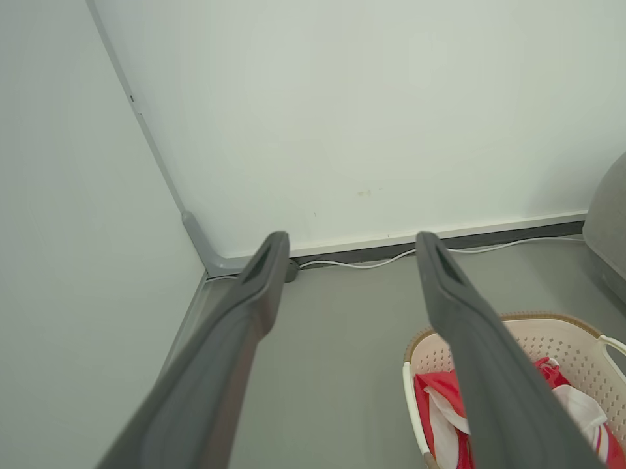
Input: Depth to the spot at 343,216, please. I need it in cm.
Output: 71.9 centimeters
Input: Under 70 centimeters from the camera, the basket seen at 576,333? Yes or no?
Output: yes
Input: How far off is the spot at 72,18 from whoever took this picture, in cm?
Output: 44.5 centimeters
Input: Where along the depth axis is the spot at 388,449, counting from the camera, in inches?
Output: 17.6 inches
